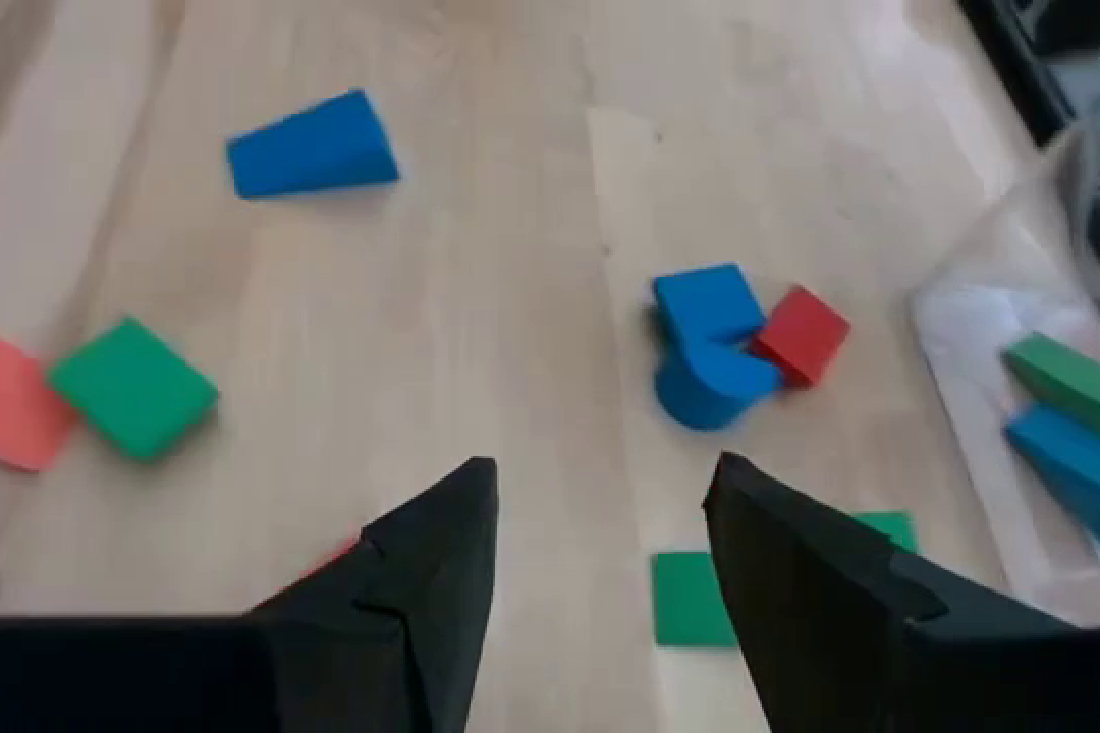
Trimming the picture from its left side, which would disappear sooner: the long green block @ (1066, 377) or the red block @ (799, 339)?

the red block

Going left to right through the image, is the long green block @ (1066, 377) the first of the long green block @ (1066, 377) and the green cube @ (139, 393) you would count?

no

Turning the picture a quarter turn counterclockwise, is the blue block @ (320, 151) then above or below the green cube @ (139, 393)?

above

